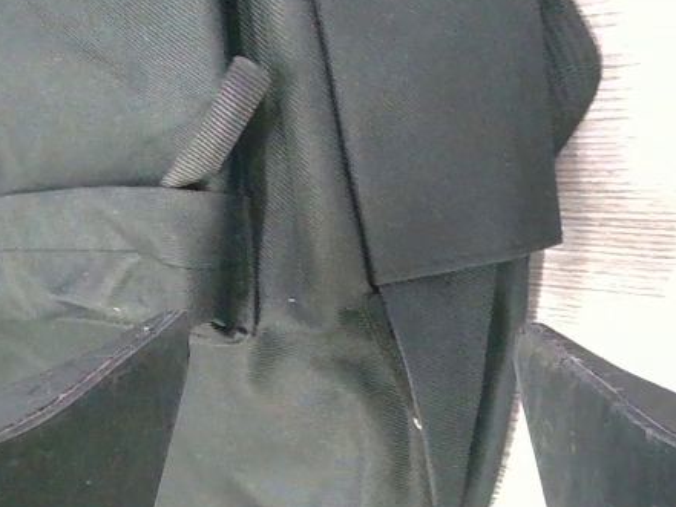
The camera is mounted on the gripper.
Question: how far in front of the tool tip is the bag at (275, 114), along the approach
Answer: 5.7 centimeters

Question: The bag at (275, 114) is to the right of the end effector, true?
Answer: No

